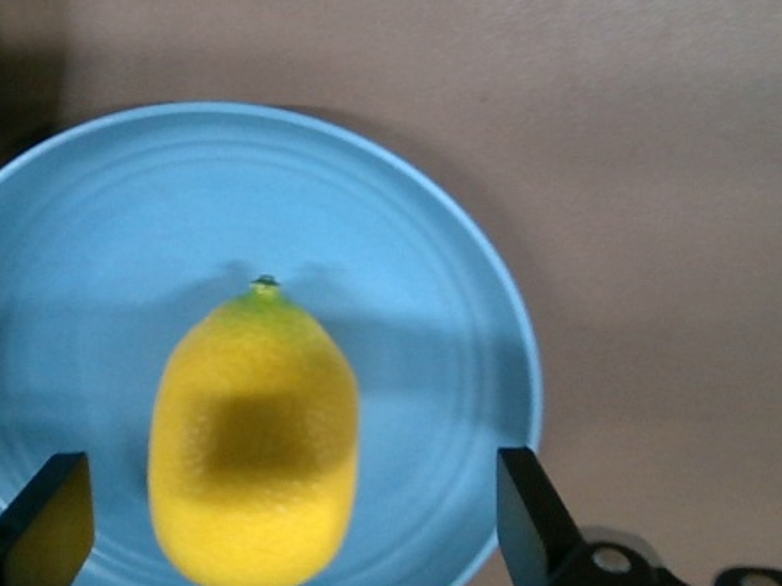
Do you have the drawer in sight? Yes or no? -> No
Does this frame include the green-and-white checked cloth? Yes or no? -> No
What's the distance from the claw tips to the blue plate near column 34, row 312? Round it. Not visible? Then just say n/a. -> 4 in
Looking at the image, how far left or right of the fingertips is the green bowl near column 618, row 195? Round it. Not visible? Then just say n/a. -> n/a
